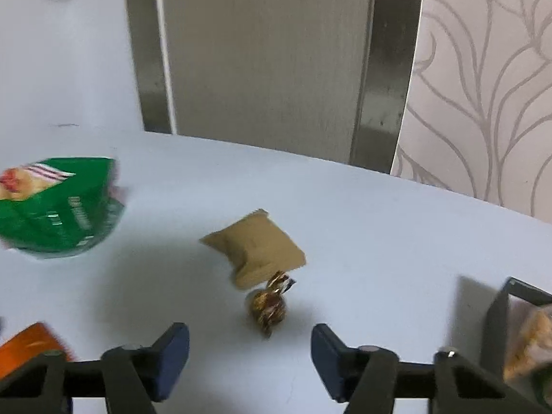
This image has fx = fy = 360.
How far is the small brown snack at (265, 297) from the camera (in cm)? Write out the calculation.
Actual size ≈ 2.4 cm
Edges: (255, 290), (285, 312)
Size in the image = √((285 - 255)² + (312 - 290)²) = 37 px
Distance = focal length × actual size / size in the image = 360 × 2.4 / 37 = 23.4 cm
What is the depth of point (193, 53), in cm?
43.8
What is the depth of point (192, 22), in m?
0.41
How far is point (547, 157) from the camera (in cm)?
35.8
